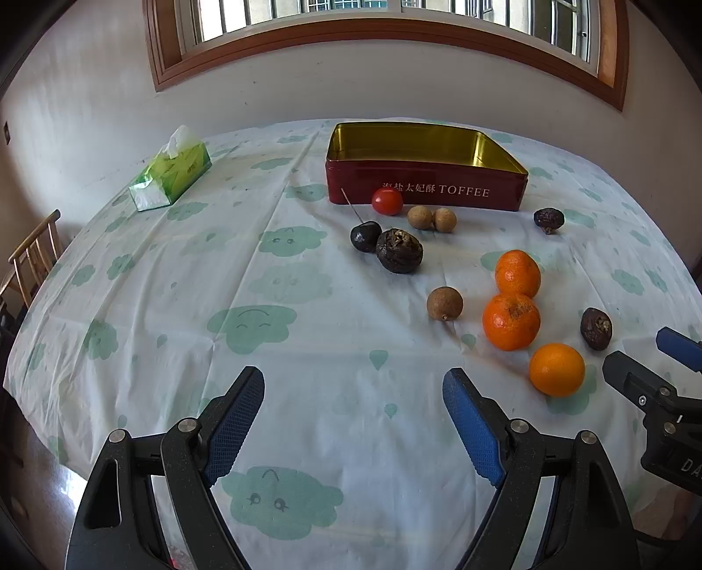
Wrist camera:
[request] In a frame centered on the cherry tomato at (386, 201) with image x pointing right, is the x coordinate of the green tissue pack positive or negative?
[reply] negative
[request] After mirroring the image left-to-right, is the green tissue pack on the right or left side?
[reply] right
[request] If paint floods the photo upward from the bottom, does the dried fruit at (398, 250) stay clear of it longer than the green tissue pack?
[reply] no
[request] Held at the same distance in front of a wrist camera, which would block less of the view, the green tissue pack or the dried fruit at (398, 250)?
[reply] the dried fruit
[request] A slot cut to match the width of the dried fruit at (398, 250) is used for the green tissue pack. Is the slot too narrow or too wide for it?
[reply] too narrow
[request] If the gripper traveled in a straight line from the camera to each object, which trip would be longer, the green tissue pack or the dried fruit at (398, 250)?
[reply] the green tissue pack
